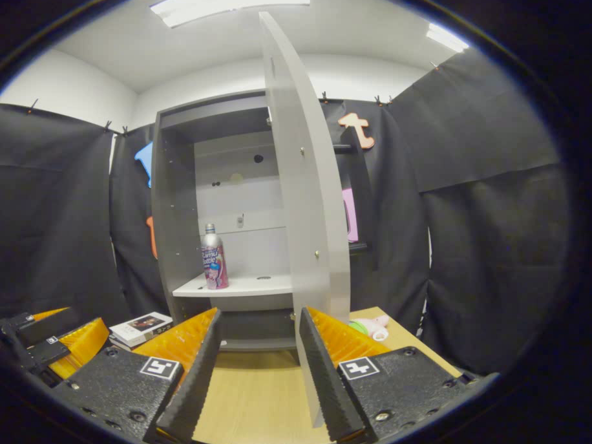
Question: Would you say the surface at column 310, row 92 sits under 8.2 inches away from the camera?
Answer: yes

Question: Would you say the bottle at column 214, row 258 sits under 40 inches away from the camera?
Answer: yes

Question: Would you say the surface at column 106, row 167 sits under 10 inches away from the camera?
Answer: no

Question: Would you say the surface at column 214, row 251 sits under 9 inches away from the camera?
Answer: no

